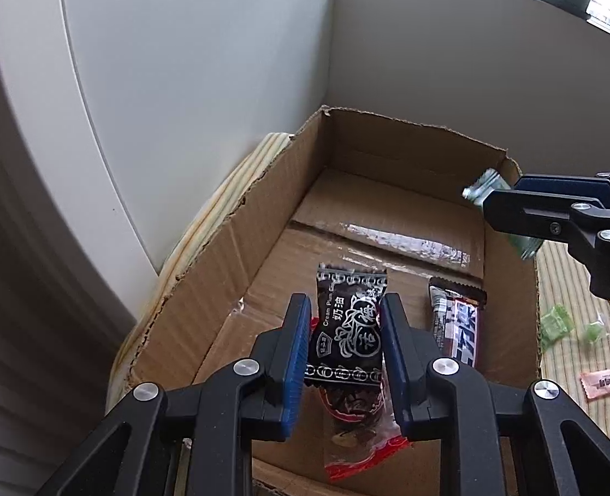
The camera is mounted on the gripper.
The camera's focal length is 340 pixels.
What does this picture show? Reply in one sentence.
Black gripper fingers hold a black candy packet with white lettering above an open cardboard box containing other wrapped snacks, while another gripper at the right holds a small green packet.

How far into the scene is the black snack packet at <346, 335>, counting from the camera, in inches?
roughly 4.4 in

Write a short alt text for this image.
Robot grippers handling wrapped sweets over an open cardboard box.

